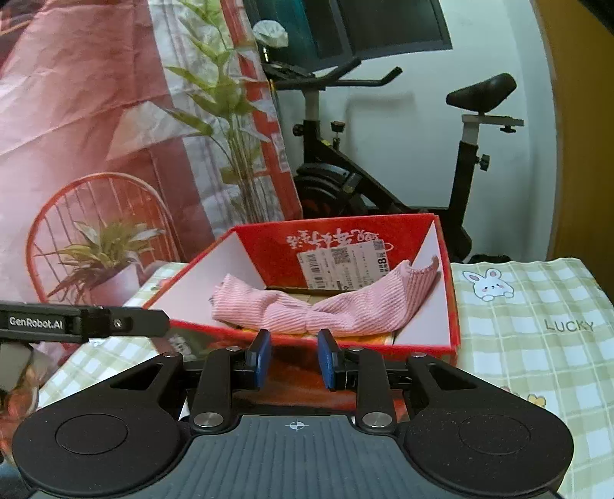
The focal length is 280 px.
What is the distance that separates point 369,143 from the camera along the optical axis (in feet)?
3.83

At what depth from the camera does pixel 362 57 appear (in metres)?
1.04

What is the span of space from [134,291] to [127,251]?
10.9cm

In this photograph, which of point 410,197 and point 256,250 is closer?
point 256,250

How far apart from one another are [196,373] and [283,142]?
40.41 inches

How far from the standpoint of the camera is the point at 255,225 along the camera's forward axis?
43.4 cm

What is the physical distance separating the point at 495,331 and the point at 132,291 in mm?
770

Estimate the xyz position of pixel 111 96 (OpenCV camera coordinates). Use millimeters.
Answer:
(-449, -426, 505)

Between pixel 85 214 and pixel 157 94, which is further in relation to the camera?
pixel 157 94

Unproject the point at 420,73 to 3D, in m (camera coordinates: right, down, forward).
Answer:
(0.509, -0.782, 0.868)

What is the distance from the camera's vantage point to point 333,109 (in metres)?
1.19

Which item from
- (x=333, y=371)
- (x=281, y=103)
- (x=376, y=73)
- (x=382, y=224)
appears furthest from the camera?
(x=281, y=103)

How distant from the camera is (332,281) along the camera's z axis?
0.43m

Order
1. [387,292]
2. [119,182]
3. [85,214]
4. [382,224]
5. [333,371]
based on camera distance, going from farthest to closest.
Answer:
[119,182], [85,214], [382,224], [387,292], [333,371]

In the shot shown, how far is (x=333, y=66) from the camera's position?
1.13 m

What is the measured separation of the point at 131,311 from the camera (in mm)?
166

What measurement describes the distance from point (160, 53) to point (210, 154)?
1.173ft

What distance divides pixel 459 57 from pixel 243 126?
879 millimetres

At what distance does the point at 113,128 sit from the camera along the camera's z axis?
0.54 metres

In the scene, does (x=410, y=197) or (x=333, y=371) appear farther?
(x=410, y=197)

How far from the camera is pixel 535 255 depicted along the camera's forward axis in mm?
794

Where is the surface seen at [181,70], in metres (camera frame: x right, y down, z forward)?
(-0.321, -0.567, 0.631)

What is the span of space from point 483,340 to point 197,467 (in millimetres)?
356
